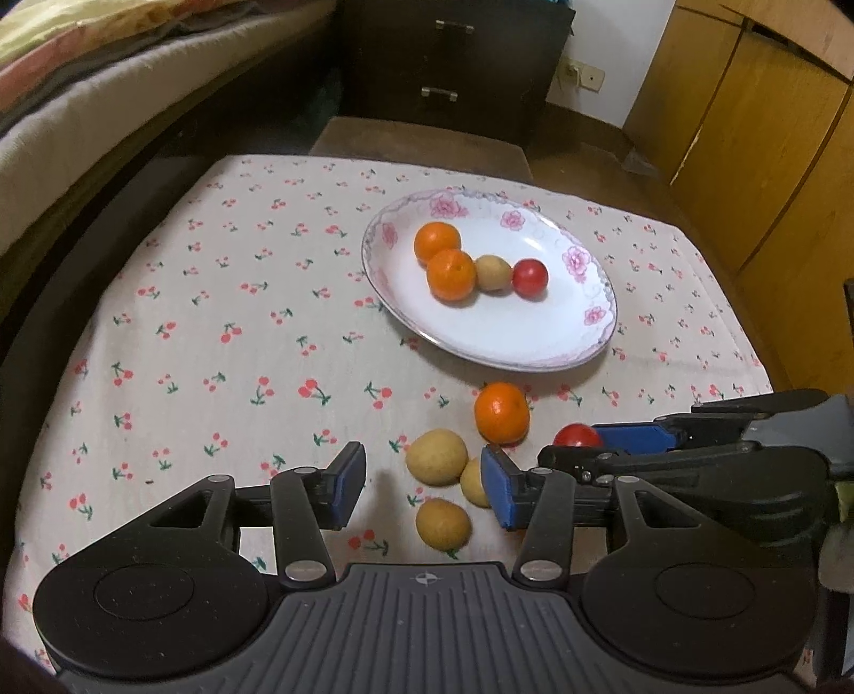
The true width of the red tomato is 0.03 m.
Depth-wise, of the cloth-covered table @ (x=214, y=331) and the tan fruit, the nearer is the cloth-covered table.
